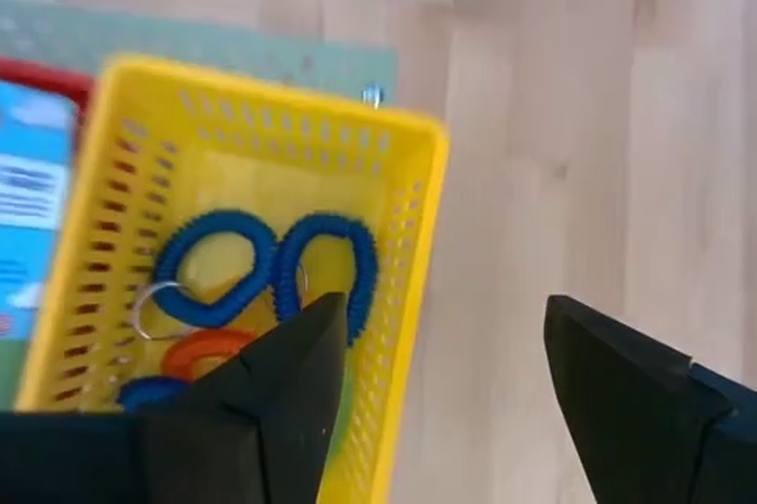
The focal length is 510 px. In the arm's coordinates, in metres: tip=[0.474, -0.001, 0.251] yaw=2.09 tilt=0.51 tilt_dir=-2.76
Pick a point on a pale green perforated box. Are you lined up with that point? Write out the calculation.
Pale green perforated box: pixel (282, 54)
Going straight down, the gripper lands at: (410, 312)
Gap right in the image ≈ -0.073 m
Gap up in the image ≈ 0.181 m
Image right, in the arm's axes = (cos(yaw), sin(yaw)) = (cos(2.09), sin(2.09)) = (-0.496, 0.868)
Image up, in the arm's axes = (-sin(yaw), cos(yaw)) = (-0.868, -0.496)
Move = gap right × image right + gap up × image up = -0.073 × (-0.496, 0.868) + 0.181 × (-0.868, -0.496) = (-0.121, -0.153) m
New position = tip + move = (0.474, -0.001) + (-0.121, -0.153) = (0.353, -0.154) m
Distance to move = √((-0.121)² + (-0.153)²) = 0.195 m
Lined up (within 0.02 m)? 0.195 ≥ 0.02, so no
